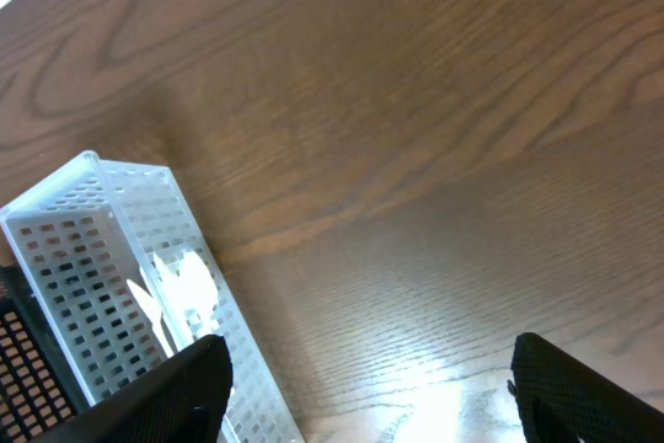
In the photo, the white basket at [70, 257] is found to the left of the gripper.
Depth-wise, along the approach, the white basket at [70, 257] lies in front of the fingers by 9.9 in.
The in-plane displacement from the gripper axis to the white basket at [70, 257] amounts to 11.0 in to the left and 4.6 in down.
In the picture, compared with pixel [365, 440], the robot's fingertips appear higher.
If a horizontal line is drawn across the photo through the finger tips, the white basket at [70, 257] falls above it.
